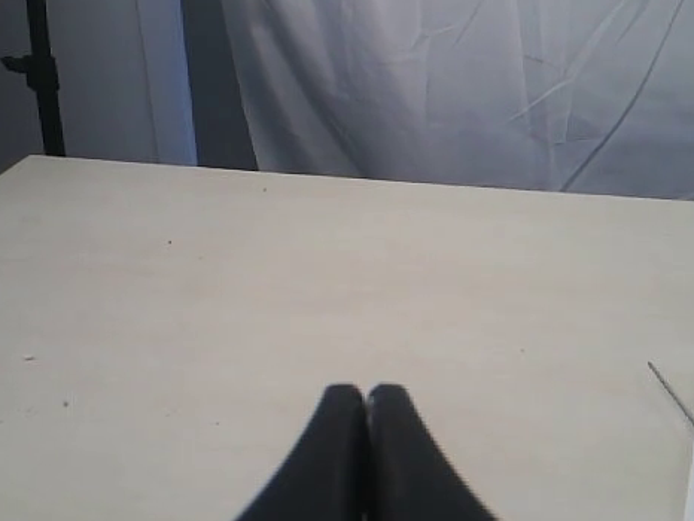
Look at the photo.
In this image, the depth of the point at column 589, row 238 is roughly 59.9cm.
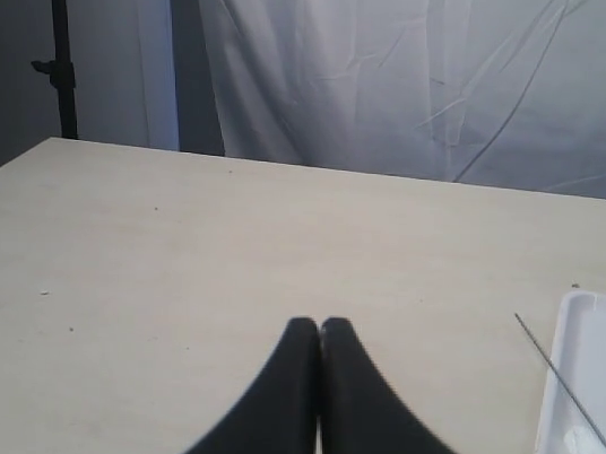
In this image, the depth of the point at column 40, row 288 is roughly 45.6cm.
